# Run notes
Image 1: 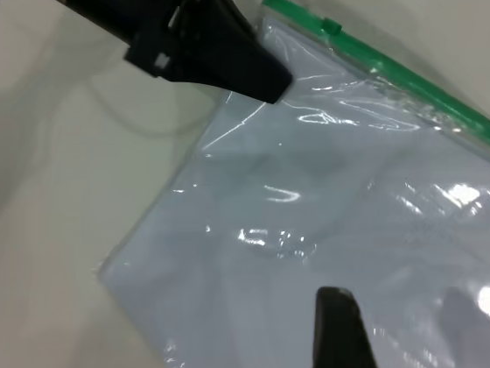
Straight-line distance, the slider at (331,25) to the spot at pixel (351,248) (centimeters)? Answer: The slider at (331,25) and the spot at pixel (351,248) sit about 12.9 centimetres from each other.
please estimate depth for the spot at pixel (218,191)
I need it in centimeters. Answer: The z-distance from the camera to the spot at pixel (218,191) is 34.5 centimetres.
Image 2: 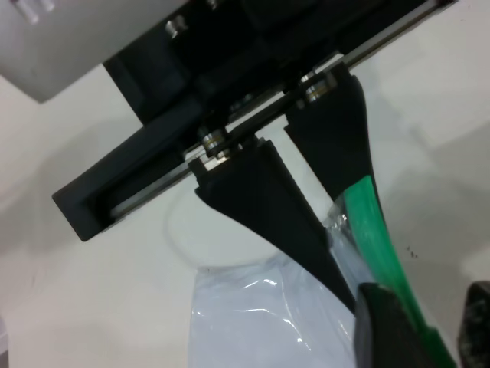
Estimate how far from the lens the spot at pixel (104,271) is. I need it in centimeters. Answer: From the lens, the spot at pixel (104,271) is about 35.5 centimetres away.
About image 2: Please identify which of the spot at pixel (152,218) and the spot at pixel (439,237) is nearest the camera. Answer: Out of the spot at pixel (152,218) and the spot at pixel (439,237), closest to the camera is the spot at pixel (439,237).
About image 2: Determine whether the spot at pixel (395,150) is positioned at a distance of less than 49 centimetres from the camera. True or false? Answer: True
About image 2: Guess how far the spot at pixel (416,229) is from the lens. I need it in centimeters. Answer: The depth at the spot at pixel (416,229) is 24.6 centimetres.
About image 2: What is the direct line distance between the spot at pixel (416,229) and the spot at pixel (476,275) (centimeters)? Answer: The spot at pixel (476,275) lies at a distance from the spot at pixel (416,229) of about 3.6 centimetres.
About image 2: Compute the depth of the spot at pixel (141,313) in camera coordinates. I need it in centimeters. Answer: Looking through the camera, the spot at pixel (141,313) is about 32.0 centimetres away.
